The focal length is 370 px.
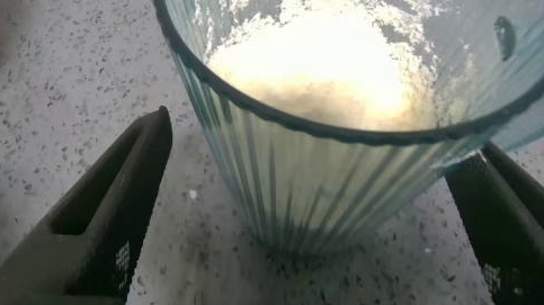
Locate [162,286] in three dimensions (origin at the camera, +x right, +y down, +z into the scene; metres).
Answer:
(-0.043, 0.053, 0.145)

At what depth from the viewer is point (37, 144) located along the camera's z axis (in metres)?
0.173

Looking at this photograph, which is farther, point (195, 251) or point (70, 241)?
point (195, 251)

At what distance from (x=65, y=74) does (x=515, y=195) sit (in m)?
0.205

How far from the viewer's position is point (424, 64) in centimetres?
11.9

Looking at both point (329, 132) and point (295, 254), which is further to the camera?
point (295, 254)

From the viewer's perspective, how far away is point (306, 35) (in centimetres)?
13.1

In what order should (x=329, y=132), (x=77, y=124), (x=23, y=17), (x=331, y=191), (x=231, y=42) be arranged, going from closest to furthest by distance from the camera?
(x=329, y=132), (x=331, y=191), (x=231, y=42), (x=77, y=124), (x=23, y=17)

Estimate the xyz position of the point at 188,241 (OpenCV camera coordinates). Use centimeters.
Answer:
(-3.5, 3.7, 15.3)

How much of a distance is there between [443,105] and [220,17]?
0.074 meters

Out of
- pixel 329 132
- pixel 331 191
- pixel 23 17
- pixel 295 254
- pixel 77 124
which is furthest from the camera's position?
pixel 23 17

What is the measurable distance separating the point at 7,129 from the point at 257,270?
0.139 meters

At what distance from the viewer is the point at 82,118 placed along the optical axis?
18.0 centimetres

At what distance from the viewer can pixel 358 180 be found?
0.232ft

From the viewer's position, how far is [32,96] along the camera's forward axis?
18.6cm

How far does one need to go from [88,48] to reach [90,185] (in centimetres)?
14.5

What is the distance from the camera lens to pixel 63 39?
0.673 ft

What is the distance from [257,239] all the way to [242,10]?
9.0cm

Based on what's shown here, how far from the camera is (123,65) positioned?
19.7cm

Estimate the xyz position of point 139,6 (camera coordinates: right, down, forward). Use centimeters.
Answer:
(-8.1, -8.9, 21.9)

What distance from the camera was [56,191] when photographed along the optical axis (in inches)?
6.37

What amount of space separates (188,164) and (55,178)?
0.060 m

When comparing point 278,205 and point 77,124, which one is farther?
point 77,124
